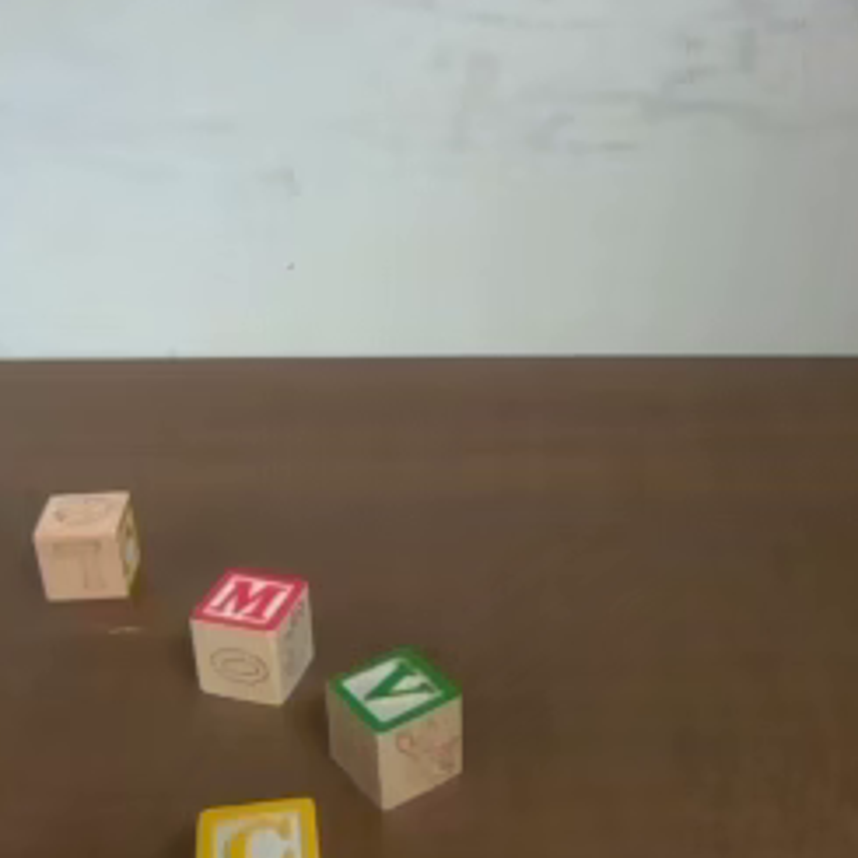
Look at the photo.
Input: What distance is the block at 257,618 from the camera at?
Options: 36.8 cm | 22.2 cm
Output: 36.8 cm
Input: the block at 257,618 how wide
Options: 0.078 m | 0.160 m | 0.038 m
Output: 0.038 m
